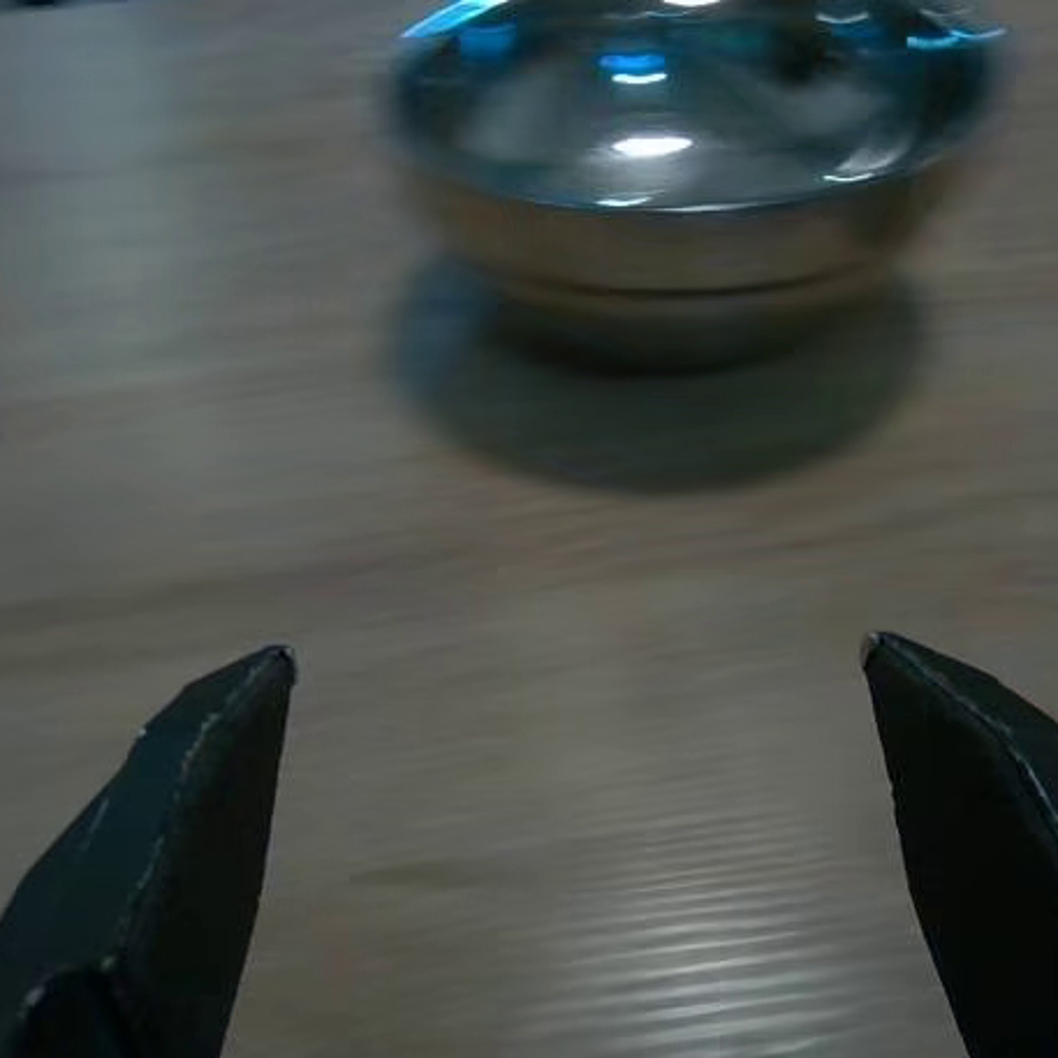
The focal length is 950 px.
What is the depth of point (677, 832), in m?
0.174
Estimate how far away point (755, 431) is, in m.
0.243
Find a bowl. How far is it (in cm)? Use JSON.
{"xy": [684, 128], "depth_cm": 27.9}
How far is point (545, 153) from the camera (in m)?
0.273
